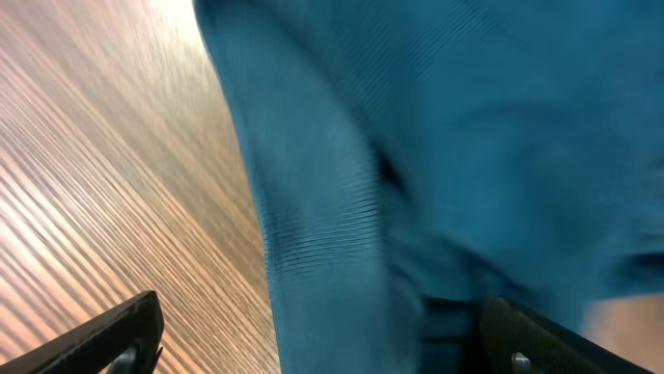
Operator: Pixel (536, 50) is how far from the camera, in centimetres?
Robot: About 16.8 cm
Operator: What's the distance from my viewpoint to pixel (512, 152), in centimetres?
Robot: About 17.1 cm
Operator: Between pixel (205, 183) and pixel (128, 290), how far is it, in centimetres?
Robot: About 6.5 cm
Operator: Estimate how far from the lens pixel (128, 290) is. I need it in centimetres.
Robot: About 16.2 cm
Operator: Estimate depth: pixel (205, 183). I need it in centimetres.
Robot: About 16.3 cm
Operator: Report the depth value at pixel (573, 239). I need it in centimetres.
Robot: About 17.6 cm
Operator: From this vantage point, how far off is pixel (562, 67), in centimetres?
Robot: About 17.0 cm
